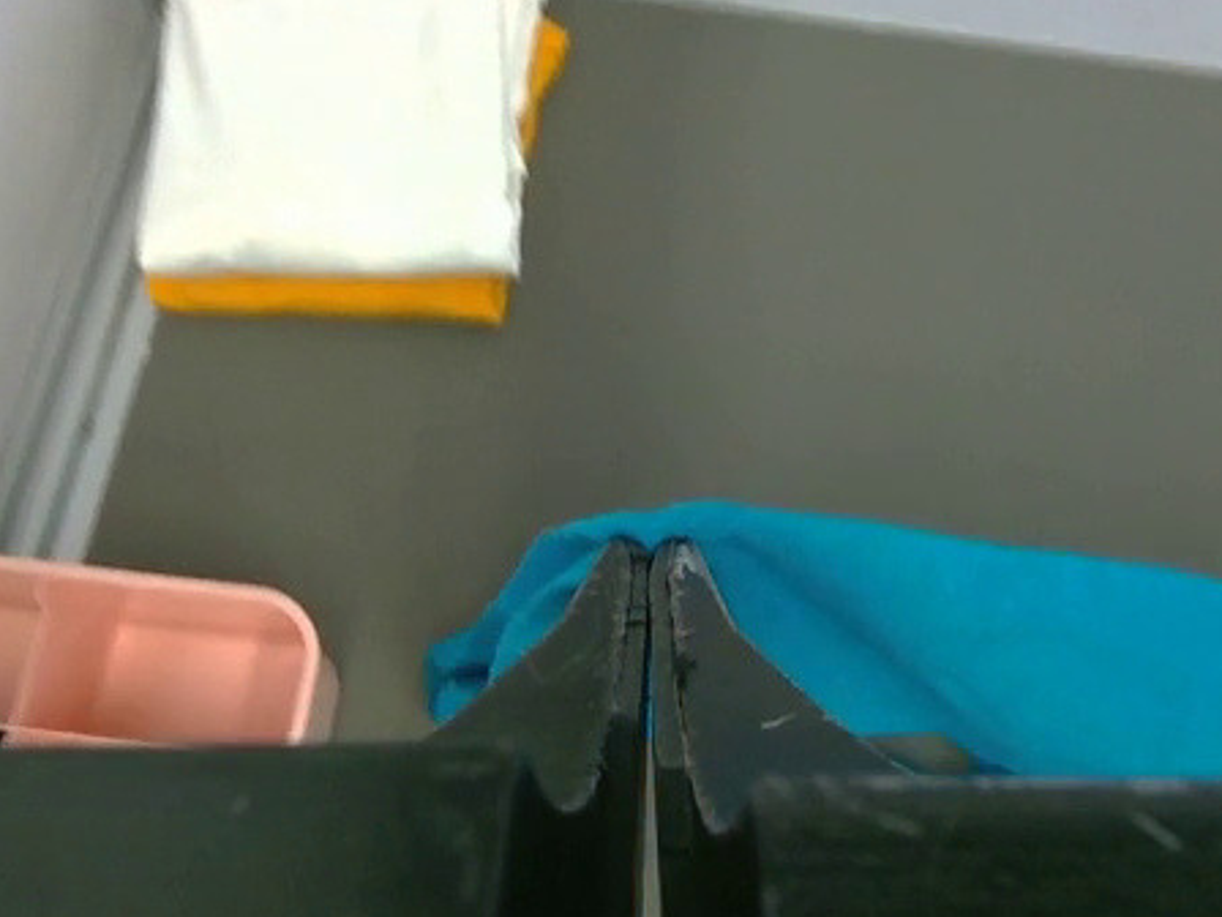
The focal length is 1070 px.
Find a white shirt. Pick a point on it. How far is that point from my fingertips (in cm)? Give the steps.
Where the fingertips would meet: at (650, 565), depth ≈ 14.9 cm
White shirt: at (336, 85), depth ≈ 54.0 cm
Forward = object depth − fingertip depth = 54.0 − 14.9 = 39.1 cm
Right of the fingertips ≈ -15.7 cm
Down from the fingertips ≈ -19.3 cm
Total distance = √(forward² + right² + down²) = √(39.1² + (-15.7)² + (-19.3)²) = 46.3 cm
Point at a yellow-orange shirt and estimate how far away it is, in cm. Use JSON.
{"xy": [331, 290], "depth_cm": 53.9}
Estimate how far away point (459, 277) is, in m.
0.537
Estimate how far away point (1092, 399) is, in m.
0.561
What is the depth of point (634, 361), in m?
0.558
